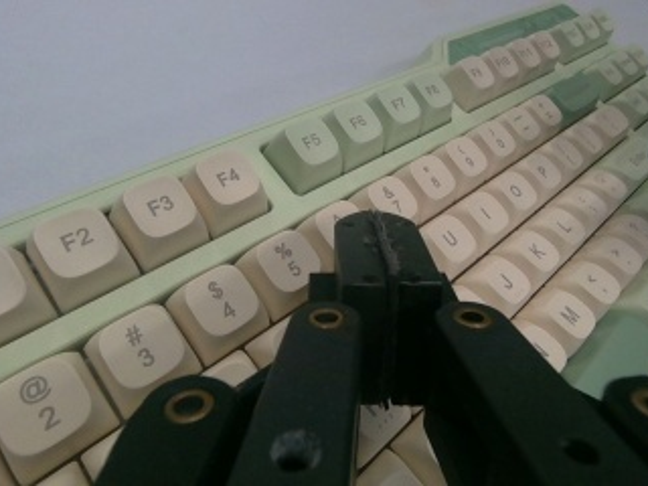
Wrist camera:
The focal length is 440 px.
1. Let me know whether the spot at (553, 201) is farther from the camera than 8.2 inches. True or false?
false
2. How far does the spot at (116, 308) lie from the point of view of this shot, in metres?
around 0.096 metres
